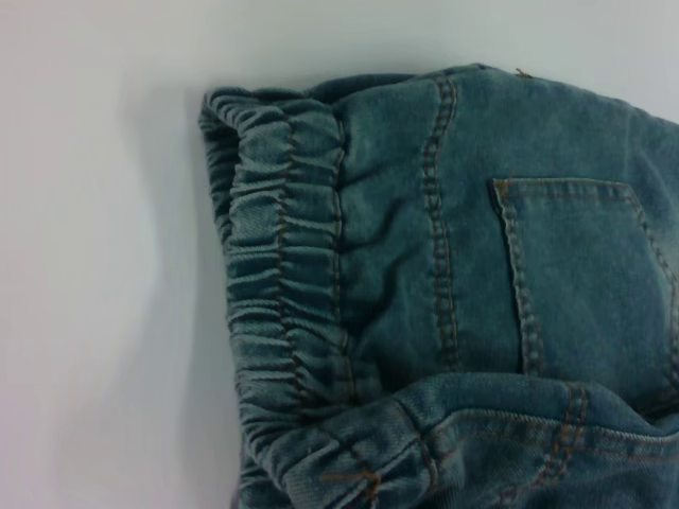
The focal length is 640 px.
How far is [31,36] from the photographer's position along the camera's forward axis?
0.668 feet

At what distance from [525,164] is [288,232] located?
14.0 centimetres

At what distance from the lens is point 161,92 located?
222 millimetres

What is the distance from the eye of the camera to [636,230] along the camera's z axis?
0.337 metres

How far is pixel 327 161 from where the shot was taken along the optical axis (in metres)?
0.225

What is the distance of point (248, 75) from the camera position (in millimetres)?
242

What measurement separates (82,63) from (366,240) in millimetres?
111

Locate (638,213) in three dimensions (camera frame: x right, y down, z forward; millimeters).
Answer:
(160, -23, 342)

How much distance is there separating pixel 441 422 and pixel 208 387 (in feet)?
0.248

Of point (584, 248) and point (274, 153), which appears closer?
point (274, 153)

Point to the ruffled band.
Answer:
[282,286]

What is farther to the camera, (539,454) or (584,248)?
(584,248)

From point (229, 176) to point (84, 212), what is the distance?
0.156 feet

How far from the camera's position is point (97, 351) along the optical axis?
191mm

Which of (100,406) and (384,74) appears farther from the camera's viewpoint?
(384,74)

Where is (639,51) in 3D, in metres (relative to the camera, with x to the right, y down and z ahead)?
(0.187, -0.126, 0.399)

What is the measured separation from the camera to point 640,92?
0.387 meters

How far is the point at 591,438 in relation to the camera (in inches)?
9.45
